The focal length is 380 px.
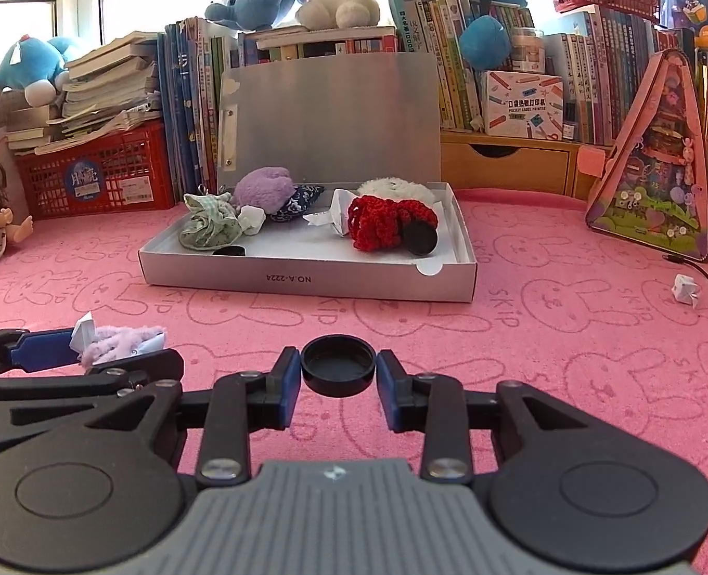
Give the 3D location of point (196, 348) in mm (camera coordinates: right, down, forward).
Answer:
(-111, 44, 257)

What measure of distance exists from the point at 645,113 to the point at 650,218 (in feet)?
0.42

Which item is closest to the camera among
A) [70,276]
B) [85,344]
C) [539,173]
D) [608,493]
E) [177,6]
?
[608,493]

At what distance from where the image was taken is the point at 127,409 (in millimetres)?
75

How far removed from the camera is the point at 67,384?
92mm

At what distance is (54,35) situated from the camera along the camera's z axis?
21.85 inches

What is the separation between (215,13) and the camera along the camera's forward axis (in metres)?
0.47

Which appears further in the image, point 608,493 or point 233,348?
point 233,348

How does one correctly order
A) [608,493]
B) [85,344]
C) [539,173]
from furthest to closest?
[539,173] → [85,344] → [608,493]

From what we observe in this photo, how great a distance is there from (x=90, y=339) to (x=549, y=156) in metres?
0.57

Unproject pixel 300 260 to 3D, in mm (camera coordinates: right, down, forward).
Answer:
(-41, -21, 296)

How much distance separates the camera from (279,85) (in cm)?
49.0

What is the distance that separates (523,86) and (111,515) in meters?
0.59

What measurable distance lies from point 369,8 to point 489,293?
470 millimetres

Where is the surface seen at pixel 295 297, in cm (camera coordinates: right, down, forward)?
(-4.7, 0.8, 31.2)

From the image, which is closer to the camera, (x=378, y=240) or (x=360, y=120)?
(x=378, y=240)

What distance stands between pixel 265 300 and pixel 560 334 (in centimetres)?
23.2

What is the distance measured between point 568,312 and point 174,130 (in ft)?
1.86

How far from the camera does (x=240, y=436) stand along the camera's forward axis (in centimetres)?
6.8

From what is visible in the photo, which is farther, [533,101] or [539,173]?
[539,173]

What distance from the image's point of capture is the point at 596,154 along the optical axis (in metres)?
0.41

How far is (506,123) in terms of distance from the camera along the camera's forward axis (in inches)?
19.08

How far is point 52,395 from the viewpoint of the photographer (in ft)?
0.28
